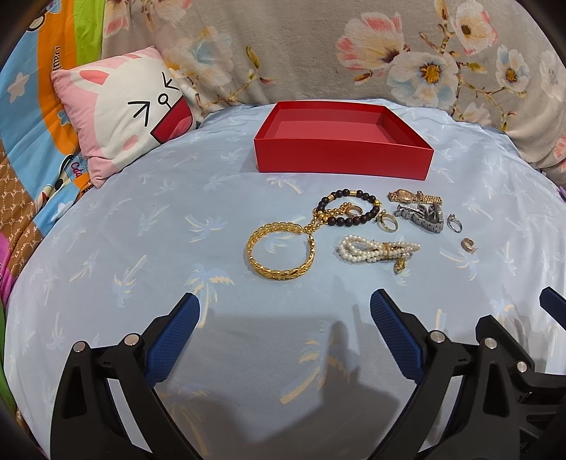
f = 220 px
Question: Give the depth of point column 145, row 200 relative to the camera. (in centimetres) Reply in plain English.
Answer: Depth: 26.2 cm.

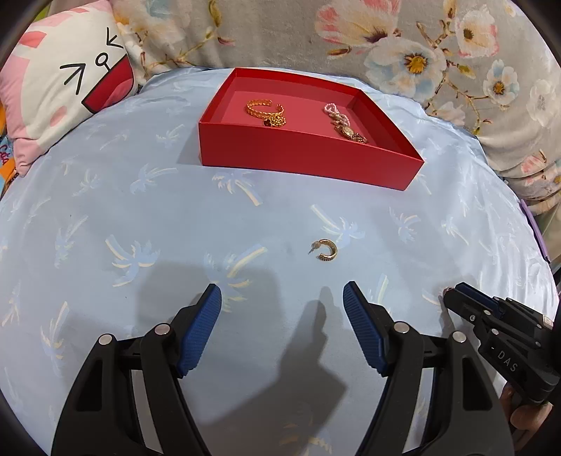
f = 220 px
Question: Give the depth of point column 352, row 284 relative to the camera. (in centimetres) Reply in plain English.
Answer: Depth: 10.8 cm.

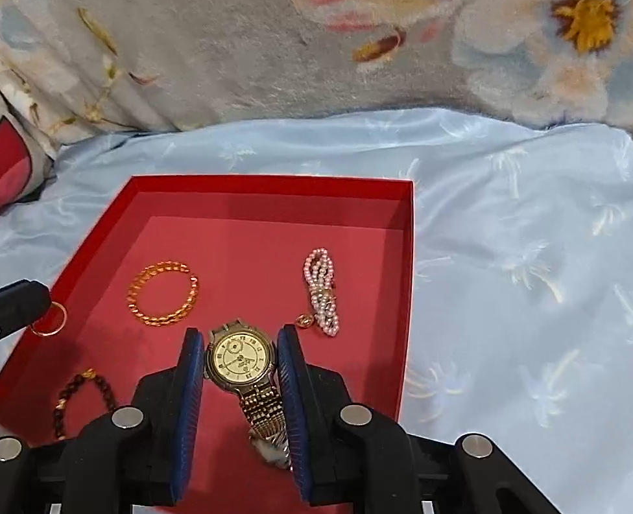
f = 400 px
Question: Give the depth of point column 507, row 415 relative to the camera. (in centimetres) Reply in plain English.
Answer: Depth: 20.9 cm.

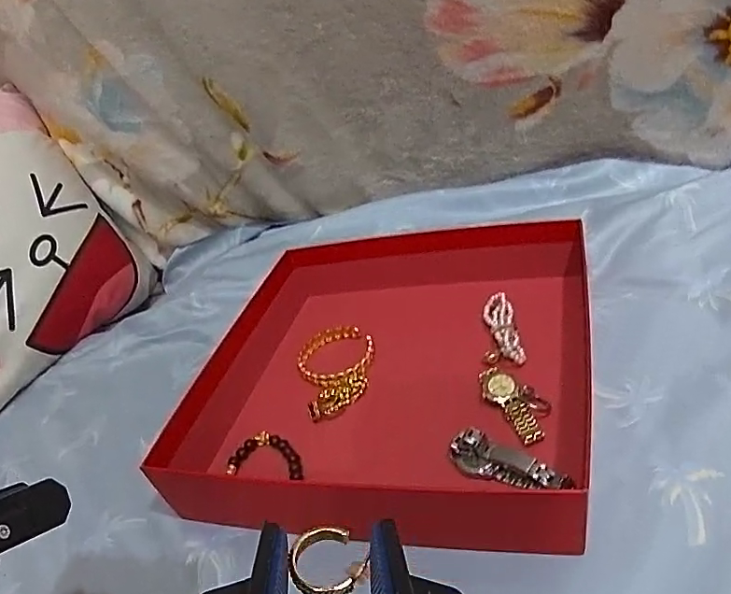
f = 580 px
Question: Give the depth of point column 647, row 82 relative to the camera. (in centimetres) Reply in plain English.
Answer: Depth: 42.3 cm.

